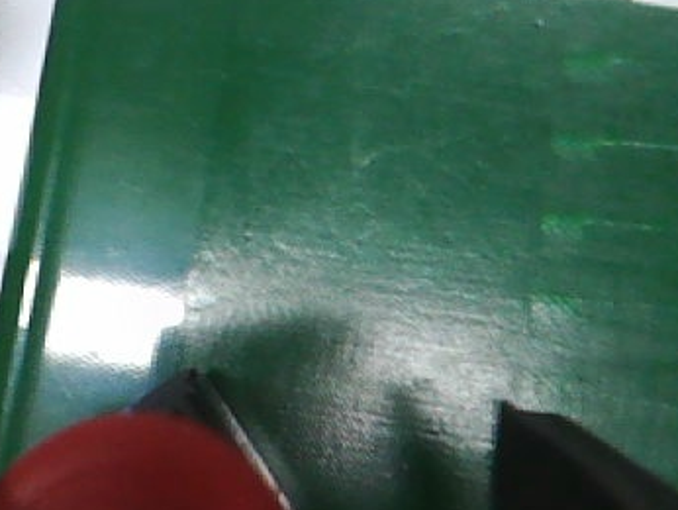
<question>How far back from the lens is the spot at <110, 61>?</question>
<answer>18.4cm</answer>
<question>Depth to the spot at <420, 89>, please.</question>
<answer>18.7cm</answer>
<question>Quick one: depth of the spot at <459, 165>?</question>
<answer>18.6cm</answer>
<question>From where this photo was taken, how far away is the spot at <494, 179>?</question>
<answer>18.6cm</answer>
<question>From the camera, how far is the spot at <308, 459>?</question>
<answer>17.8cm</answer>
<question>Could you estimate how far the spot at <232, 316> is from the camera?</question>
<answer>18.0cm</answer>
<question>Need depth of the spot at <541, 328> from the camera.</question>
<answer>18.3cm</answer>
